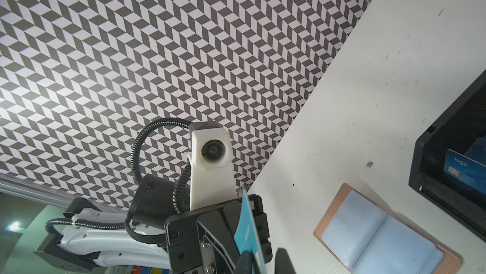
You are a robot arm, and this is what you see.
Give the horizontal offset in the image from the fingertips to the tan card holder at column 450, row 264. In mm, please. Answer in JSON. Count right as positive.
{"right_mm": 209}
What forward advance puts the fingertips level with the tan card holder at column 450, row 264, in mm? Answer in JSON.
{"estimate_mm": 65}
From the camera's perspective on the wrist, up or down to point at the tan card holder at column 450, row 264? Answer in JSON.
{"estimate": "down"}
